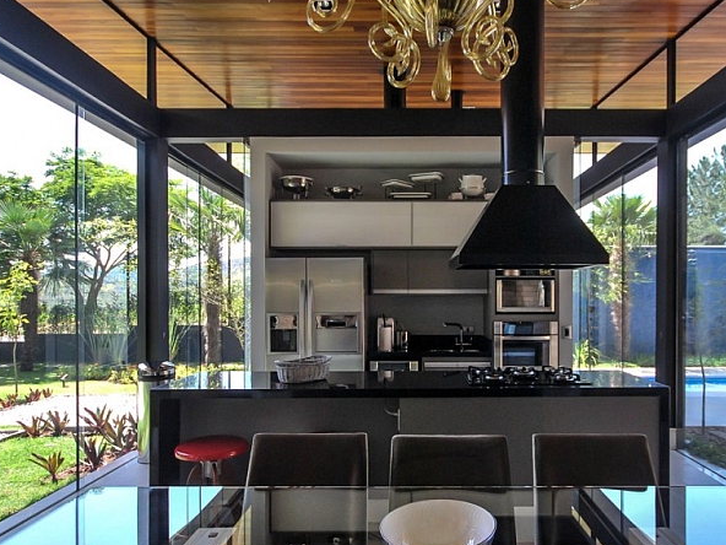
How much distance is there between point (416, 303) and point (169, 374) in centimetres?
265

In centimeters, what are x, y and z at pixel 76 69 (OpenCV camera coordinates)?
(-188, -134, 353)

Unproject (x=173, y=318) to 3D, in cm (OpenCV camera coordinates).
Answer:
(-179, 46, 487)

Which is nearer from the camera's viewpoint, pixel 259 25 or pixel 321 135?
pixel 259 25

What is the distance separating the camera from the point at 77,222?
12.5 ft

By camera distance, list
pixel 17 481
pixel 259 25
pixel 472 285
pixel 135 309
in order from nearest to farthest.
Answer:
1. pixel 17 481
2. pixel 259 25
3. pixel 135 309
4. pixel 472 285

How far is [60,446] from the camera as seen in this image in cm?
360

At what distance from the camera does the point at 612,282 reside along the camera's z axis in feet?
17.7

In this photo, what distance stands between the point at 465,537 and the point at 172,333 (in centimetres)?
411

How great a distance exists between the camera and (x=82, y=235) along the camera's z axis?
12.7ft

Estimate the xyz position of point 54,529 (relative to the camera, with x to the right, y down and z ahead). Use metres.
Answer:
(-1.03, 0.88, 1.73)

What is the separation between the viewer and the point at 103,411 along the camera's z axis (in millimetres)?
4103

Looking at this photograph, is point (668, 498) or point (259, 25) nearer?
point (668, 498)

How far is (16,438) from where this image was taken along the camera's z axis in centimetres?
316

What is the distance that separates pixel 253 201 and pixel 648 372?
4.28m

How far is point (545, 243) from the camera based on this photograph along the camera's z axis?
2.41 meters

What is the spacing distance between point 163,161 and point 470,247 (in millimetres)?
3412

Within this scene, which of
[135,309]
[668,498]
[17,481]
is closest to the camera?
[668,498]

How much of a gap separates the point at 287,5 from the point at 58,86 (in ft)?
5.26

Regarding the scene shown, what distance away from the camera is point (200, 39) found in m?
4.11

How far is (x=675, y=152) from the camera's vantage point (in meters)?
4.14

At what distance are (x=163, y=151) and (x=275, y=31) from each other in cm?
164

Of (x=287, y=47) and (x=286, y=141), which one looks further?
(x=286, y=141)
